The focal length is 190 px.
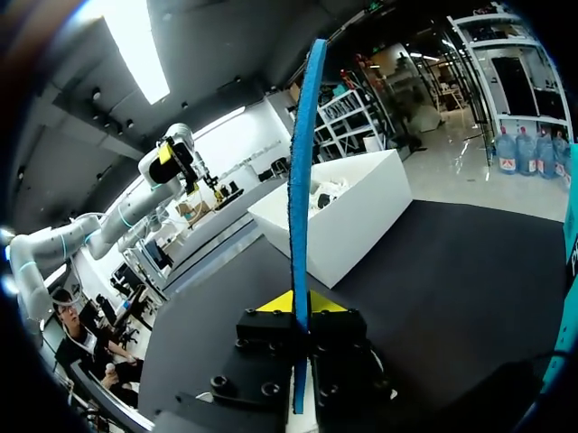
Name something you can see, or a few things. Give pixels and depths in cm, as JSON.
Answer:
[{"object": "insole", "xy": [300, 180], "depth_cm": 6.9}, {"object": "white shoebox", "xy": [352, 217], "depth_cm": 32.6}]

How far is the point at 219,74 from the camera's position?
289.9 cm

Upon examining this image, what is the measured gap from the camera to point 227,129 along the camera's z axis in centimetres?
405.6

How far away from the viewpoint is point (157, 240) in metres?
3.586

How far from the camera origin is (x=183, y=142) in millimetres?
344

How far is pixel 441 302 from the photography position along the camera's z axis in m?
0.193

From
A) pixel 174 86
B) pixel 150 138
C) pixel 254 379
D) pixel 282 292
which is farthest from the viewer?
pixel 150 138

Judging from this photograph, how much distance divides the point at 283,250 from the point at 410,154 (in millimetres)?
3214

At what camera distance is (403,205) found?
0.404 m

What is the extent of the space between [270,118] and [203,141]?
1.828 meters

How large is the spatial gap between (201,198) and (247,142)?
1.790m

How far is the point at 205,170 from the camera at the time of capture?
133.2 centimetres

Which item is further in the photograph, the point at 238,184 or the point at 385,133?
the point at 238,184

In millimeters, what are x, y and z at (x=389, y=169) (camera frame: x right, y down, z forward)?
(182, -111, 358)

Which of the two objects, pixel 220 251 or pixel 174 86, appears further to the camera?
pixel 174 86

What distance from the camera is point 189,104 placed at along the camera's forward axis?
330.8 cm

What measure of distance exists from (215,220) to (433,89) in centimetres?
687.7

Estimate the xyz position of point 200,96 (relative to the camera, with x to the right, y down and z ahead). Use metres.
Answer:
(-2.465, -3.013, 3.340)
